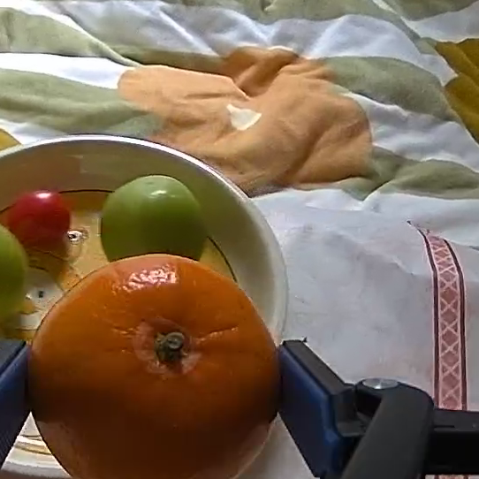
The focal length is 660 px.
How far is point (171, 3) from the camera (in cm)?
81.1
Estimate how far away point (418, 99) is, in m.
0.696
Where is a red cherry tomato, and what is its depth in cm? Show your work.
Location: (39, 217)
Edges: (19, 197), (62, 241)
Size in pixels = √((62 - 19)² + (241 - 197)²) = 62 px
Actual size ≈ 3.2 cm
Depth = focal length × actual size / size in pixels = 660 × 3.2 / 62 = 34.1 cm
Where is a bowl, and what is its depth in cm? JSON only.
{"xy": [78, 162], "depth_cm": 37.4}
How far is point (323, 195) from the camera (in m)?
0.636
